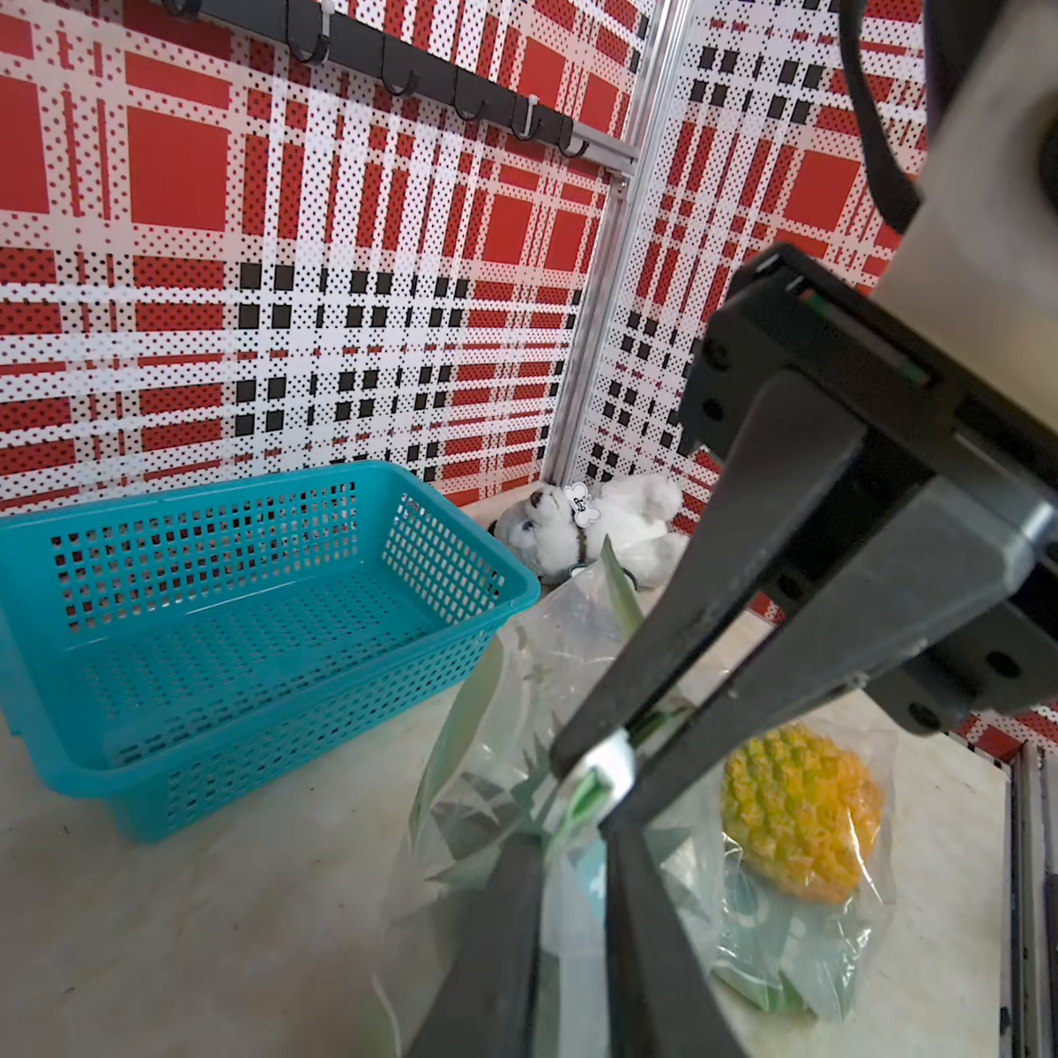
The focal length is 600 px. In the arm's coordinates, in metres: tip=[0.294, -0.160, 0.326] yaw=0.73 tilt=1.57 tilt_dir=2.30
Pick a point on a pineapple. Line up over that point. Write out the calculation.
Pineapple: at (799, 791)
Spot straight below the gripper: (570, 859)
Offset right in the picture ≈ 0.225 m
Offset up in the picture ≈ 0.240 m
Picture right, in the arm's axes = (cos(yaw), sin(yaw)) = (cos(0.73), sin(0.73)) = (0.745, 0.667)
Picture up, in the arm's axes = (-sin(yaw), cos(yaw)) = (-0.667, 0.745)
Move = offset right × picture right + offset up × picture up = 0.225 × (0.745, 0.667) + 0.240 × (-0.667, 0.745) = (0.008, 0.329) m
Target = tip + move = (0.294, -0.160) + (0.008, 0.329) = (0.302, 0.169) m
Distance to move = √(0.008² + 0.329²) = 0.329 m
Already lined up (within 0.02 m)? 0.329 ≥ 0.02, so no
